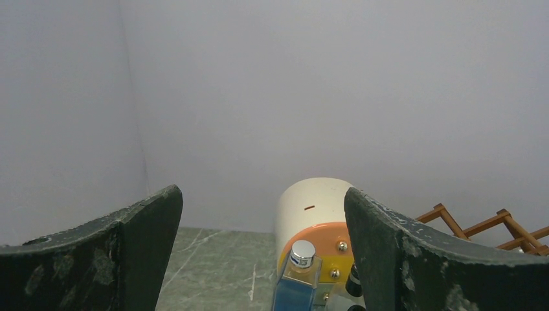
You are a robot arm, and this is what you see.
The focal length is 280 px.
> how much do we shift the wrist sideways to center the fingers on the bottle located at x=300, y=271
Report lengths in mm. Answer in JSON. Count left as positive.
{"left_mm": -42}
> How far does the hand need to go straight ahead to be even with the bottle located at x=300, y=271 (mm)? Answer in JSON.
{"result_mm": 40}
